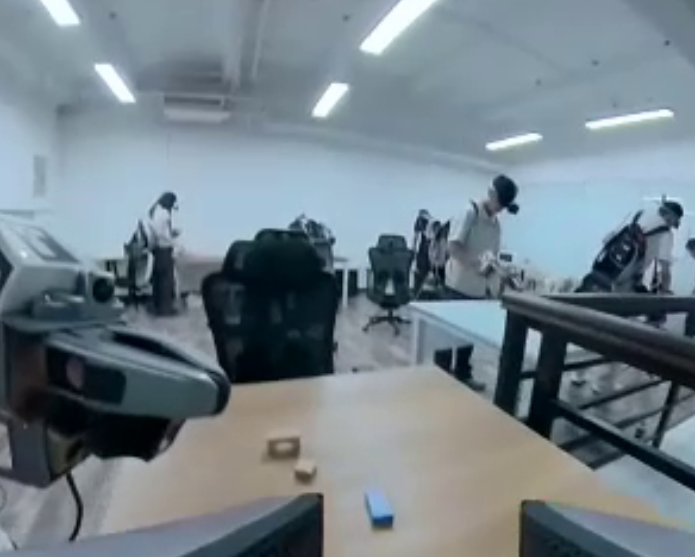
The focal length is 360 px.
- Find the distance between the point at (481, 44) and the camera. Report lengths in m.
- 3.870 m
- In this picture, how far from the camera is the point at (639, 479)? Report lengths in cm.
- 114.5 cm
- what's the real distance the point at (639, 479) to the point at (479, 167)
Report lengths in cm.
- 637.4 cm
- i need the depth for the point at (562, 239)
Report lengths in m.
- 5.234 m
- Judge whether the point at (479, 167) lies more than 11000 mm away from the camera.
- nope
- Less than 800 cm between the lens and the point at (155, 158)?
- yep
